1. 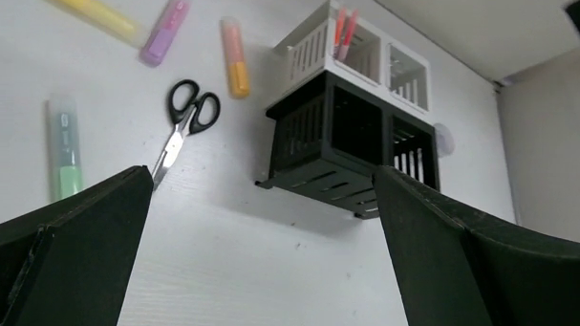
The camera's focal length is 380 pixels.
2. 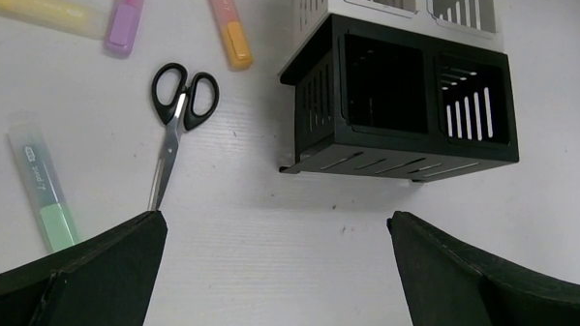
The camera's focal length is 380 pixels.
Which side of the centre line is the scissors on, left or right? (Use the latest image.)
Left.

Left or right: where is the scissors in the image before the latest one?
Left.

